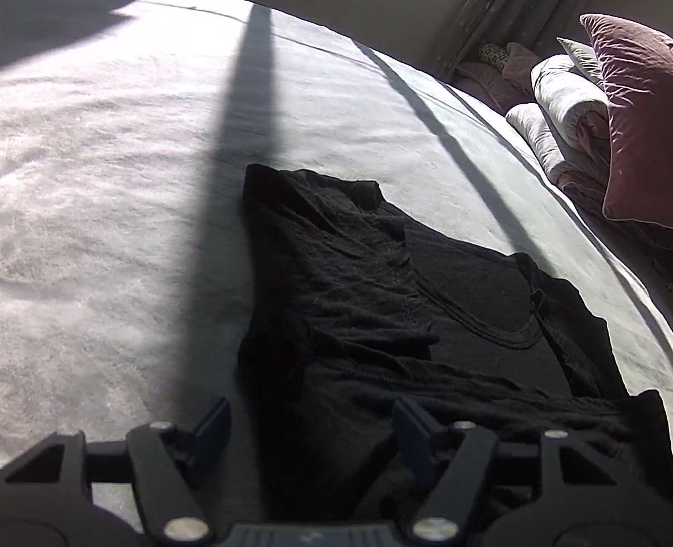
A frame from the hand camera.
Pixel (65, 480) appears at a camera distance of 6 centimetres.
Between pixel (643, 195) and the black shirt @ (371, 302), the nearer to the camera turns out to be the black shirt @ (371, 302).
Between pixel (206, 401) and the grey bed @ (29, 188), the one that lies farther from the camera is the grey bed @ (29, 188).
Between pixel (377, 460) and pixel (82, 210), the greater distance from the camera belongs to pixel (82, 210).
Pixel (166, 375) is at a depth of 17 centimetres.
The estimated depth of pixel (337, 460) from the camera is 16 centimetres.
